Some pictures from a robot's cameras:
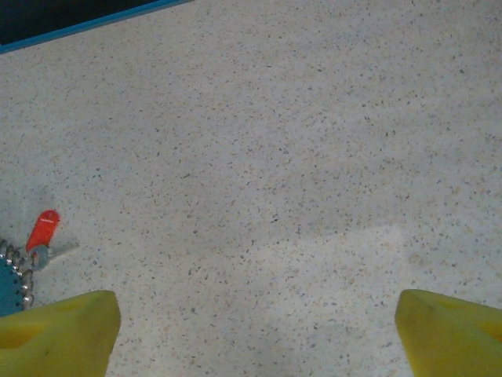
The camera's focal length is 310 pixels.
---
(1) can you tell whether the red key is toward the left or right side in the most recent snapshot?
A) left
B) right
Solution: A
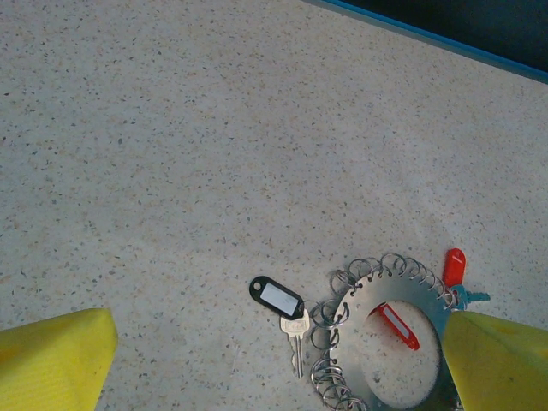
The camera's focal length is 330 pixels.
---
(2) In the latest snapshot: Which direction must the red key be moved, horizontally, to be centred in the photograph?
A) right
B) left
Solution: B
